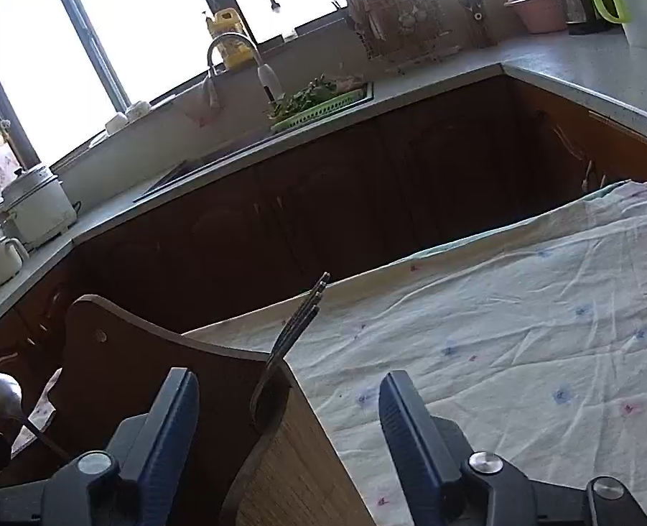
Estimate the distance between the camera and the spot at (387, 203). I need it in inches.
Answer: Roughly 46 inches from the viewpoint.
Could you estimate how far the spot at (436, 169) is from the camera? I need it in inches.
Answer: Looks like 43 inches.
Is distance camera to the spot at (11, 111) smaller than 57 inches? Write 1 for yes and 0 for no.
Answer: 0
Does the spot at (607, 192) lie beyond 7.5 inches of the camera? Write 1 for yes and 0 for no.
Answer: 1
